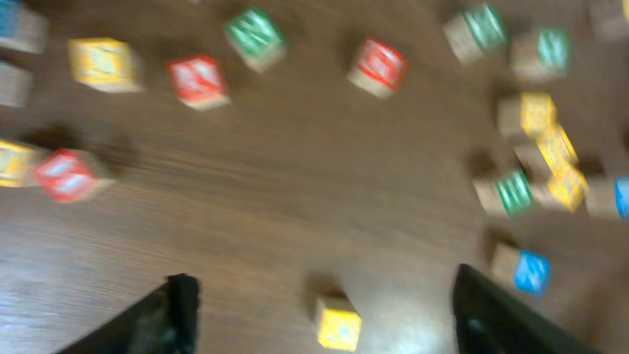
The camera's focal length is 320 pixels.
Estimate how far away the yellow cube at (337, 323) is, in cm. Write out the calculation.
Physical size ≈ 3.6 cm
Opposite edges: (318, 321), (360, 326)
Size in the image = √((360 − 318)² + (326 − 321)²) = 42 px
Depth = focal length × physical size ÷ size in the image = 320 × 3.6 ÷ 42 = 27.4 cm
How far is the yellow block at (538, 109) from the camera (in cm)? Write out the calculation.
Physical size ≈ 3.7 cm
Opposite edges: (538, 93), (538, 134)
Size in the image = 134 − 93 = 41 px
Depth = focal length × physical size ÷ size in the image = 320 × 3.7 ÷ 41 = 28.9 cm
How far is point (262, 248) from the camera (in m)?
0.286
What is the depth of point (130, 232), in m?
0.269
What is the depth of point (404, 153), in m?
0.303
